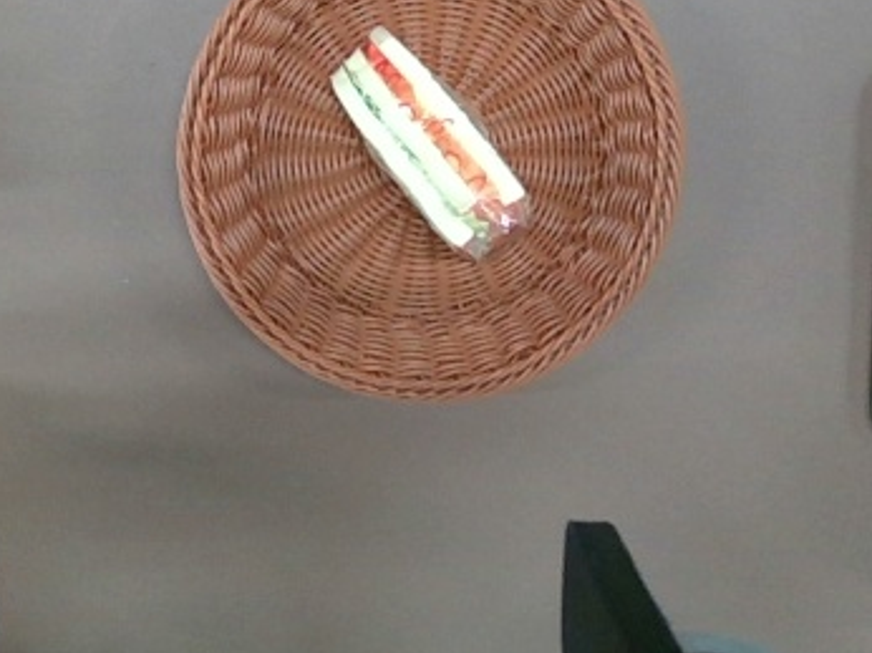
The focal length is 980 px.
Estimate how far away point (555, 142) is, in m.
0.608
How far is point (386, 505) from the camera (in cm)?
66.1
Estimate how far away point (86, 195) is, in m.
0.627
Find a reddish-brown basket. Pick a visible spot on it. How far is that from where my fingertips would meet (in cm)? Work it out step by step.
Where the fingertips would meet: pixel (284, 535), depth ≈ 16.3 cm
Reddish-brown basket: pixel (510, 8), depth ≈ 59.4 cm
Forward = object depth - fingertip depth = 59.4 - 16.3 = 43.1 cm
Right of the fingertips ≈ 10.5 cm
Down from the fingertips ≈ -18.2 cm
Straight-line distance = sqrt(forward^2 + right^2 + down^2) = sqrt(43.1^2 + 10.5^2 + (-18.2)^2) = 47.9 cm
